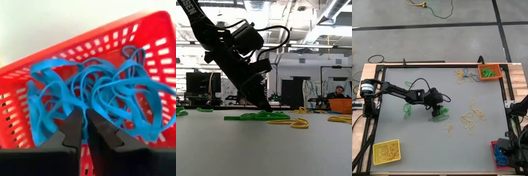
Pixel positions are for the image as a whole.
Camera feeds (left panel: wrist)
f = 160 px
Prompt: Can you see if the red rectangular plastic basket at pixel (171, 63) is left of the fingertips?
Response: No.

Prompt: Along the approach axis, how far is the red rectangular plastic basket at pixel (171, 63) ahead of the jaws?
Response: That'd be 1.1 centimeters.

